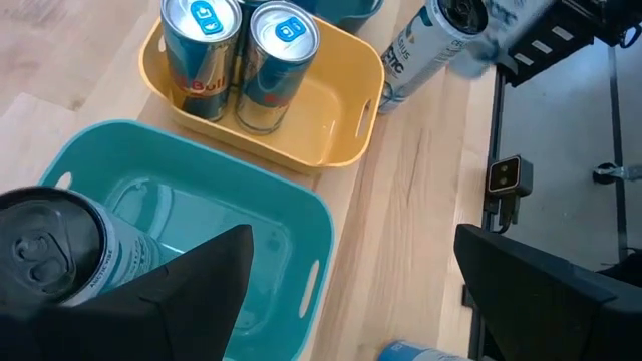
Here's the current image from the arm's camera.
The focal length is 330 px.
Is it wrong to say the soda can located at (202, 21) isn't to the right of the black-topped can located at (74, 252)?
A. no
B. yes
B
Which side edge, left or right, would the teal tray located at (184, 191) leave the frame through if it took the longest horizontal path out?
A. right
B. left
A
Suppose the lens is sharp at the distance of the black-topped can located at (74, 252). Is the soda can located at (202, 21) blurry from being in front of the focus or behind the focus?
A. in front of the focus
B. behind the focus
B
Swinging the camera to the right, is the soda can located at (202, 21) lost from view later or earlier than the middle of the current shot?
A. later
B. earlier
B
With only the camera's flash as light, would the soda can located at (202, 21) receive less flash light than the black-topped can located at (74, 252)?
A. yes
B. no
A
